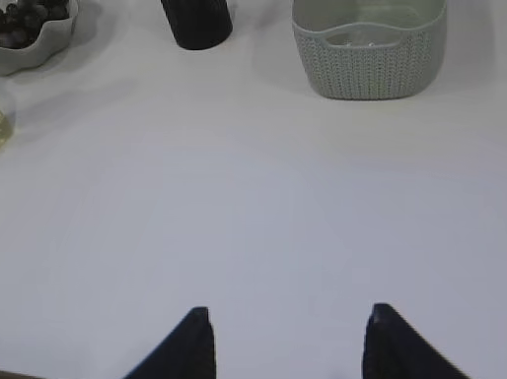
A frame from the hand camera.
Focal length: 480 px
how far to strafe and how far to raise or lower to aim at the basket at (373, 44)
Move 9 cm right and 3 cm up.
How much farther forward along the tool axis is the basket at (373, 44) than the fingertips?
Approx. 38 cm.
